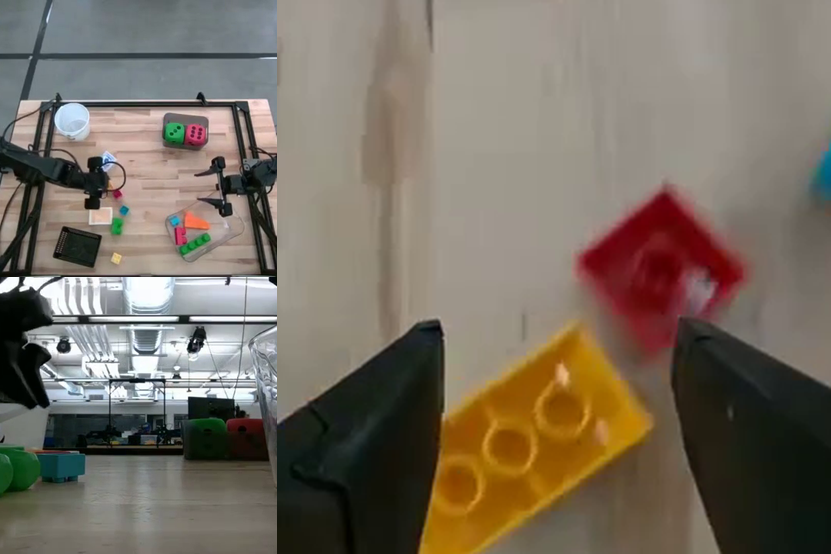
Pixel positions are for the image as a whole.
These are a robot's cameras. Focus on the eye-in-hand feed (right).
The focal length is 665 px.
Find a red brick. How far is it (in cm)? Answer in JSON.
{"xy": [660, 269], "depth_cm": 16.9}
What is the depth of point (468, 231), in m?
0.202
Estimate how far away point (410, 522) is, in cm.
8.2
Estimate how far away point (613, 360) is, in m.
0.185
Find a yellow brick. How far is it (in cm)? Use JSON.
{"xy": [518, 446], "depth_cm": 16.1}
